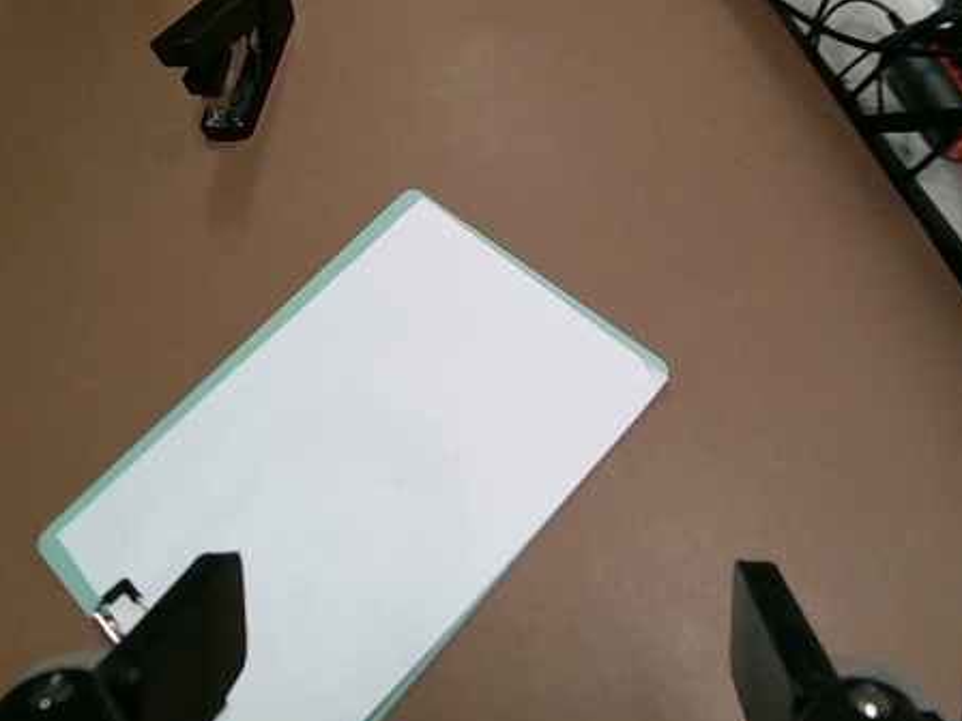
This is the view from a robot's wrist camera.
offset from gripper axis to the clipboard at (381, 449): Left: 83 millimeters, down: 74 millimeters.
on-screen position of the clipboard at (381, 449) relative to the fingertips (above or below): Above.
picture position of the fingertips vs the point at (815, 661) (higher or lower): Higher.
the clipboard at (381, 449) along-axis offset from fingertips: 302 millimeters.
